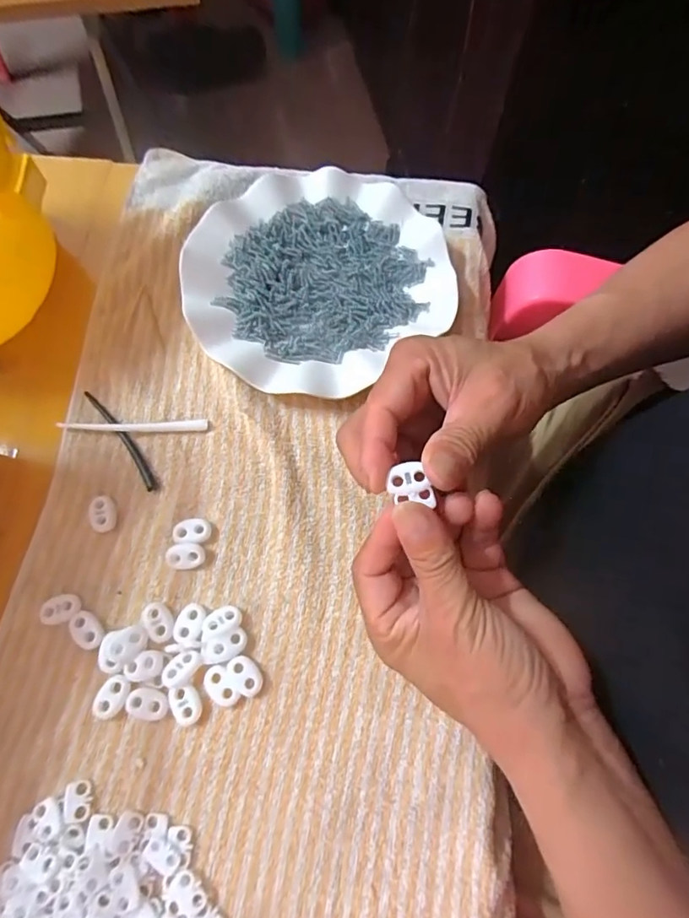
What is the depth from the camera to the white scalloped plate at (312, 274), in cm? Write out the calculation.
Edges: (179, 283), (458, 283)
Real size across the line of sight ≈ 19.5 cm
Size in the image = 458 - 179 = 279 px
Focal length ≈ 510 px
Distance from the camera = focal length × real size / size in the image = 510 × 19.5 / 279 = 35.6 cm
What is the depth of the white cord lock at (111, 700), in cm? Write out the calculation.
Edges: (122, 674), (100, 719)
Real size across the line of sight ≈ 2.7 cm
Size in the image = √((122 - 100)² + (719 - 674)²) = 50 px
Distance from the camera = focal length × real size / size in the image = 510 × 2.7 / 50 = 27.5 cm
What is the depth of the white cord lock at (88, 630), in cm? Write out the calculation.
Edges: (73, 615), (99, 645)
Real size across the line of sight ≈ 2.3 cm
Size in the image = √((99 - 73)² + (645 - 615)²) = 40 px
Distance from the camera = focal length × real size / size in the image = 510 × 2.3 / 40 = 29.3 cm
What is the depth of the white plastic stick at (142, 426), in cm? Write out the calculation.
Edges: (59, 428), (209, 424)
Real size across the line of sight ≈ 9.7 cm
Size in the image = √((209 - 59)² + (428 - 424)²) = 150 px
Distance from the camera = focal length × real size / size in the image = 510 × 9.7 / 150 = 33.0 cm
